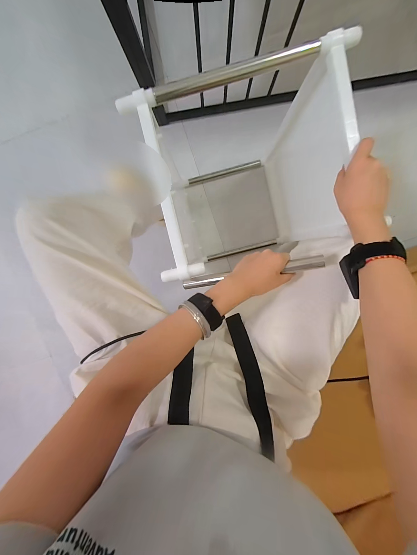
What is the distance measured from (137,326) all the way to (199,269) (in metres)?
0.15

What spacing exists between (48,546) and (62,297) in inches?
11.40

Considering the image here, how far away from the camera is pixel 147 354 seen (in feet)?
0.87

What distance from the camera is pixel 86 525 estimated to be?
15.1 centimetres

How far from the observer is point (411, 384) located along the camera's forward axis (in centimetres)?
19.1

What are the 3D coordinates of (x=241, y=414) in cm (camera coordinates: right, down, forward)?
(5.1, 21.0, 32.9)

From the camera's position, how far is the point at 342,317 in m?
0.37

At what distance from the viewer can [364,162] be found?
311 millimetres

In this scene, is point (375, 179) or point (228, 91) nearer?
point (375, 179)

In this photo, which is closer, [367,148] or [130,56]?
[367,148]

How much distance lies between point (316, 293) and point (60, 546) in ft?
1.28

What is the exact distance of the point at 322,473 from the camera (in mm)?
502

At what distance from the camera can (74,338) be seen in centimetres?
36.7

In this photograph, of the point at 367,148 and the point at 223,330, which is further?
the point at 223,330

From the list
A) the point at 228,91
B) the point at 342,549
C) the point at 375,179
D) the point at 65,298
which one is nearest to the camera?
the point at 342,549

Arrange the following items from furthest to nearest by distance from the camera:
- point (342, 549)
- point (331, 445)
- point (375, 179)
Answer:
point (331, 445)
point (375, 179)
point (342, 549)

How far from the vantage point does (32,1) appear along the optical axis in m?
0.51

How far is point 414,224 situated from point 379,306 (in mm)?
880

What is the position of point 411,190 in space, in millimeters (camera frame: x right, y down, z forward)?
(768, -329, 817)

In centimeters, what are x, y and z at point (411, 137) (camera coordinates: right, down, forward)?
(72.1, -49.8, 76.6)

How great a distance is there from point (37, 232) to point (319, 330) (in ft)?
1.57

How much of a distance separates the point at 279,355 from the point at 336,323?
0.11m

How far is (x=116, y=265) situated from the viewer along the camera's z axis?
1.246 feet
